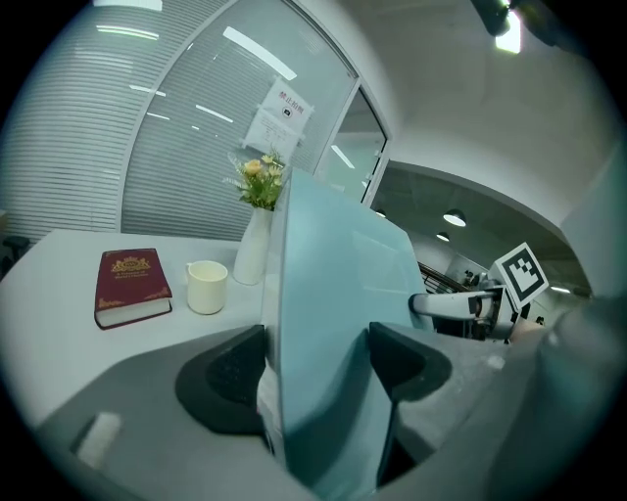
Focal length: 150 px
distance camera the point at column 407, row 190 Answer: 4000 millimetres.
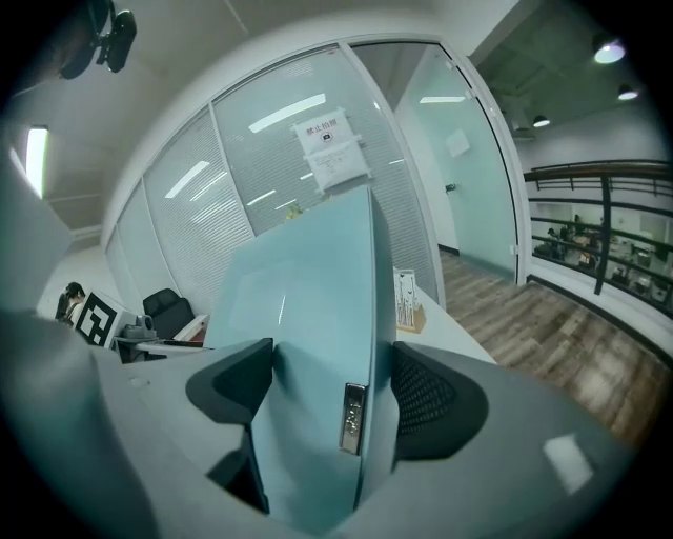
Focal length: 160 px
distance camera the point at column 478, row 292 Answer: 1185 millimetres.
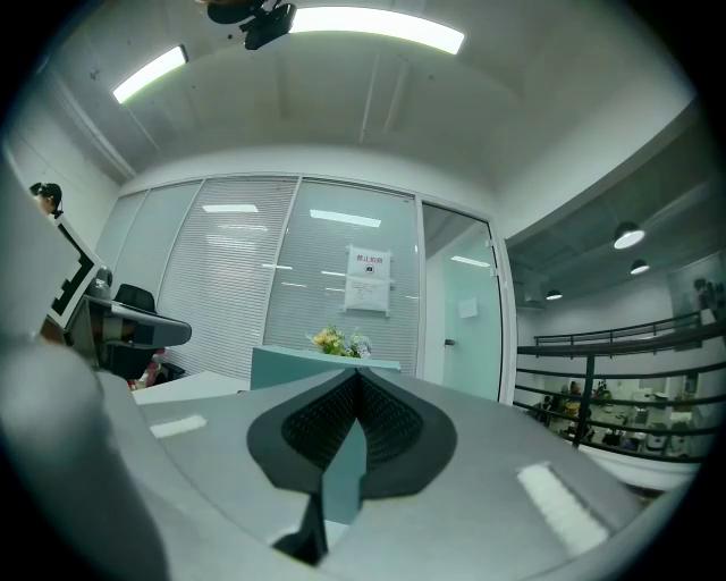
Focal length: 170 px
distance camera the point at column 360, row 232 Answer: 1290 millimetres.
